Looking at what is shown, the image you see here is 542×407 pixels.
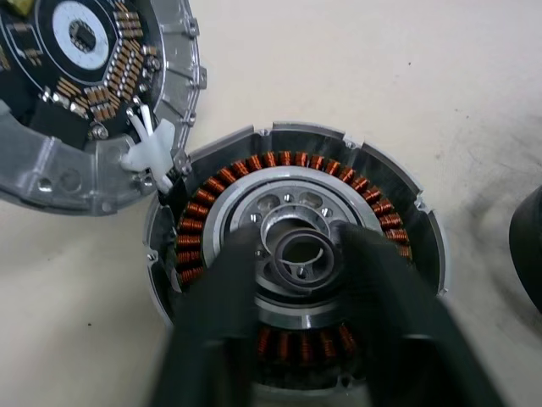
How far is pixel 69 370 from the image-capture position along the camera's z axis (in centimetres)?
10.2

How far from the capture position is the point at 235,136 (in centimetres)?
12.2

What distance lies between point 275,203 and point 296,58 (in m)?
0.123

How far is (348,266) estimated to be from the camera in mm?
90

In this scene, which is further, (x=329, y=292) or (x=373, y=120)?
(x=373, y=120)

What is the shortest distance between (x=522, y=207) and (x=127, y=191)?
0.454 feet

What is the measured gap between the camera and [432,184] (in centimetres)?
14.9

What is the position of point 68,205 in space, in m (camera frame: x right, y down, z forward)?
(-0.050, 0.000, 0.081)

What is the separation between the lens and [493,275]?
4.91 inches

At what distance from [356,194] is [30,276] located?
0.395 feet

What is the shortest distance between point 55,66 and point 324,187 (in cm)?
8.5

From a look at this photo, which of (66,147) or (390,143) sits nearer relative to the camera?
(66,147)

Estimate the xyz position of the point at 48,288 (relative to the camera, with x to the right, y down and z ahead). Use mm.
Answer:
(-79, 30, 116)

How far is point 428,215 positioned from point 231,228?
0.063 metres

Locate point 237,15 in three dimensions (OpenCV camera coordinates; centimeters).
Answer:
(-2.3, -12.9, 22.5)

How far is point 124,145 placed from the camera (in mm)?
96

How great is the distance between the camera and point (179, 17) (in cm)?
11.1

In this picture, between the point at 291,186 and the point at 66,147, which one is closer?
the point at 66,147

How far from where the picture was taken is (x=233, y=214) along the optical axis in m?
0.109

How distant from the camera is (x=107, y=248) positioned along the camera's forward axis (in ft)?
0.413

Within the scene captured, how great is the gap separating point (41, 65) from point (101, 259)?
71 mm

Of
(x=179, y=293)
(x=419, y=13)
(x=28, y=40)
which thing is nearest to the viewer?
(x=28, y=40)

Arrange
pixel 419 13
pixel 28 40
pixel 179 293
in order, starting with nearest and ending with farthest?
pixel 28 40
pixel 179 293
pixel 419 13
